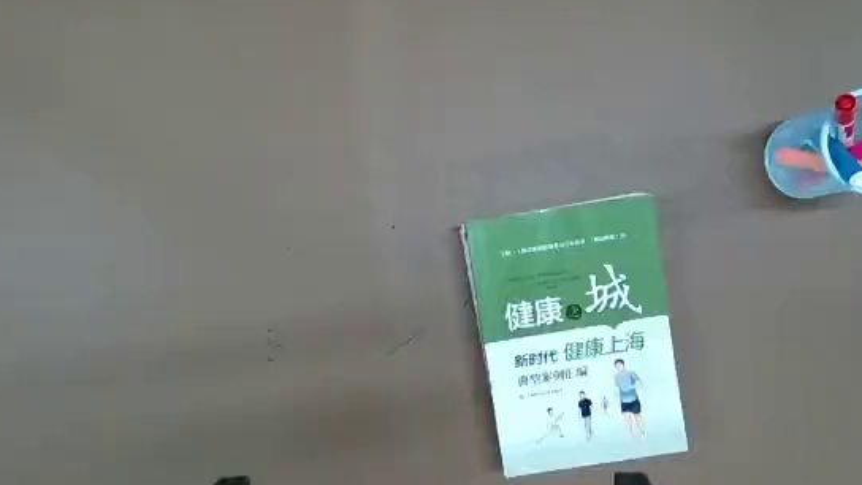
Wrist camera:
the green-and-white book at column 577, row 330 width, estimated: 6.8 inches
